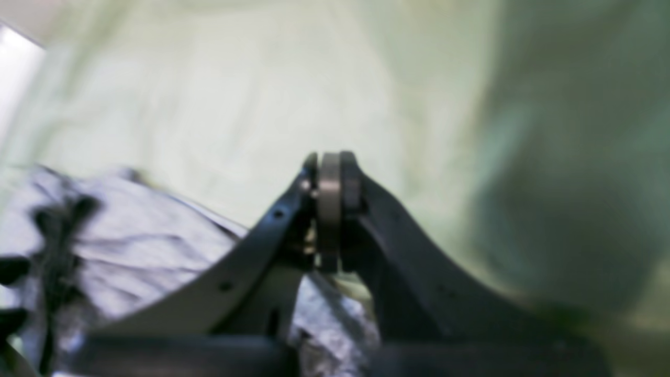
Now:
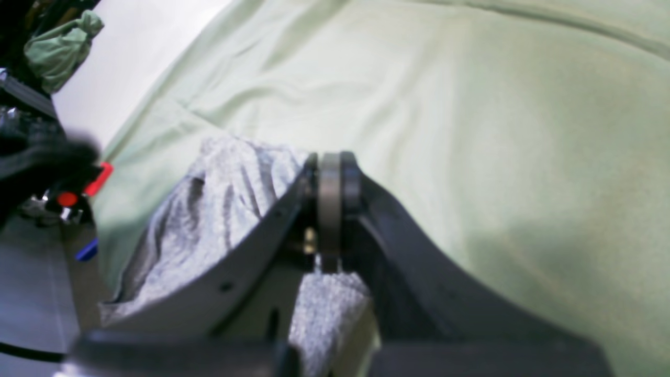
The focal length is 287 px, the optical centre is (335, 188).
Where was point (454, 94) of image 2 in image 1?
[179, 81]
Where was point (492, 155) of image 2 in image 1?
[198, 112]
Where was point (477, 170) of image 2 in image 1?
[191, 125]
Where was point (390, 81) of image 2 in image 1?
[143, 87]
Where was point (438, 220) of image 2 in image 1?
[172, 166]
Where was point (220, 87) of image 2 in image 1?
[27, 138]
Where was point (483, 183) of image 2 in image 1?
[194, 131]
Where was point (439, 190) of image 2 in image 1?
[172, 146]
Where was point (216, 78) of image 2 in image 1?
[23, 132]
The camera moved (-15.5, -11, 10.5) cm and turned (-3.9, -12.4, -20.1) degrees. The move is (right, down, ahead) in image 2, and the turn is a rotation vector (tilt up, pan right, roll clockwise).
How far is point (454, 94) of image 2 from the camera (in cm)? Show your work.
Match in image 1: (179, 81)
Lens distortion: small
With the camera's turn undone = (179, 81) rotated by (3.9, 12.4, 20.1) degrees = (293, 32)
Shift in x = 293 - 454 = -161 px
Pixels from centre = 293 - 335 = -42 px
Depth = (focal length * move right - pixels from centre * move ahead) / shift = (287 * (-15.5) - (-42) * 10.5) / (-161) = (-4448.5 - (-441)) / (-161) = -4007.5 / (-161) = 24.9 cm
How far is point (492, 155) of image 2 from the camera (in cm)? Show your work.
Match in image 1: (198, 112)
Lens distortion: small
With the camera's turn undone = (198, 112) rotated by (3.9, 12.4, 20.1) degrees = (300, 66)
Shift in x = 300 - 492 = -192 px
Pixels from centre = 300 - 335 = -35 px
Depth = (focal length * move right - pixels from centre * move ahead) / shift = (287 * (-15.5) - (-35) * 10.5) / (-192) = (-4448.5 - (-367.5)) / (-192) = -4081 / (-192) = 21.3 cm
